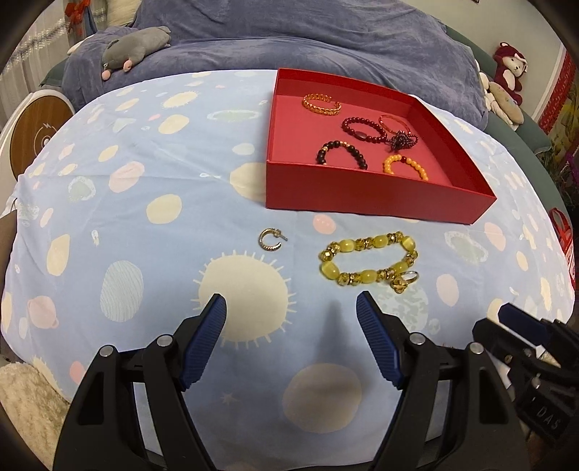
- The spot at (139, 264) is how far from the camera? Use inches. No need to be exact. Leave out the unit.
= 6
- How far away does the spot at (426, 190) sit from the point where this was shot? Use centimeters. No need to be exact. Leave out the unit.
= 16
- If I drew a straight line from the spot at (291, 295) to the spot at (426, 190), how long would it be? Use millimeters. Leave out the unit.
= 135
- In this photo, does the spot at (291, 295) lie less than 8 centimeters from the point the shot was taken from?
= Nope.
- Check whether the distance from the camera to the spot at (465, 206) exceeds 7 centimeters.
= Yep.
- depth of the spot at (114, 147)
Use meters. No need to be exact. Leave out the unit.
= 0.21
